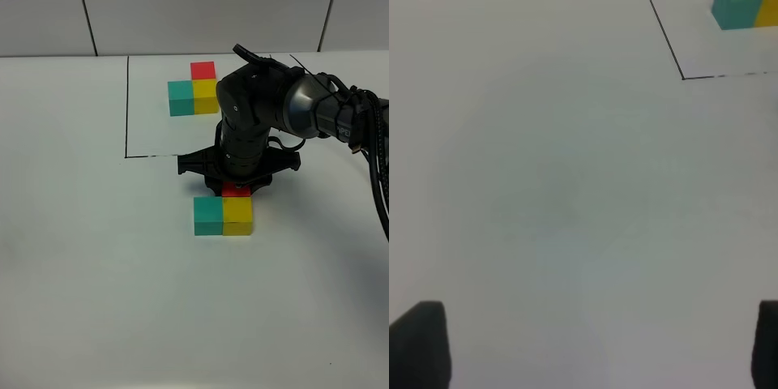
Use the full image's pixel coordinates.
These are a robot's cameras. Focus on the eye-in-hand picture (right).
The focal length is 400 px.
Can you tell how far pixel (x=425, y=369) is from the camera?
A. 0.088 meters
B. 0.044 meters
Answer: A.
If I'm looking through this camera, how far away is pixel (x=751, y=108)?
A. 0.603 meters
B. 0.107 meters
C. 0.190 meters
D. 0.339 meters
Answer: D.
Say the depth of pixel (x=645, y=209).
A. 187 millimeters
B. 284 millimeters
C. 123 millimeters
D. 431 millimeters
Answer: B.
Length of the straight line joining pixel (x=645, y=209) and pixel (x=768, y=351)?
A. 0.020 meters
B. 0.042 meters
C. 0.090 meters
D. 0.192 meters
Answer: D.
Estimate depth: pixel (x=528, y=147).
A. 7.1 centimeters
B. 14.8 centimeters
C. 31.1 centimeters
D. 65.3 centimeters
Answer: C.
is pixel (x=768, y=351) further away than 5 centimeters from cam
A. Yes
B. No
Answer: A.
